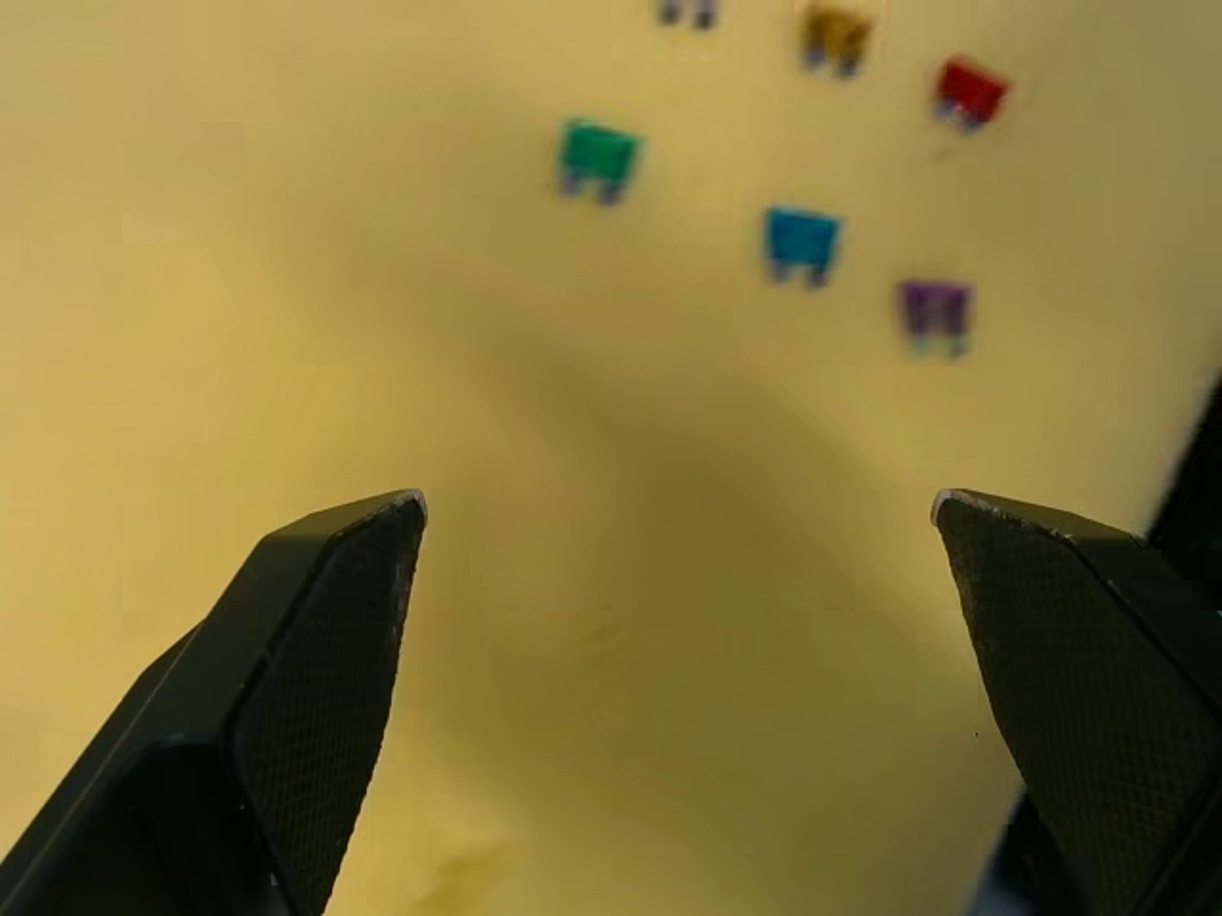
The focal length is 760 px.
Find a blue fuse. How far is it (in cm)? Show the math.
Location: (804, 237)
Opposite edges: (768, 242), (834, 251)
Apparent size = √((834 - 768)² + (251 - 242)²) = 67 px
True size ≈ 1.8 cm
Distance from the camera = focal length · true size / apparent size = 760 · 1.8 / 67 = 20.4 cm
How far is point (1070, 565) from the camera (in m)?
0.075
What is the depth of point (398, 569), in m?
0.092
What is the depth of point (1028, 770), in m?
0.082
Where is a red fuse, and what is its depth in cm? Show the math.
Location: (969, 90)
Opposite edges: (940, 80), (997, 108)
Apparent size = √((997 - 940)² + (108 - 80)²) = 64 px
True size ≈ 1.8 cm
Distance from the camera = focal length · true size / apparent size = 760 · 1.8 / 64 = 21.4 cm
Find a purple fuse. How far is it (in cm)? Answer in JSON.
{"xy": [936, 306], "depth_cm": 19.8}
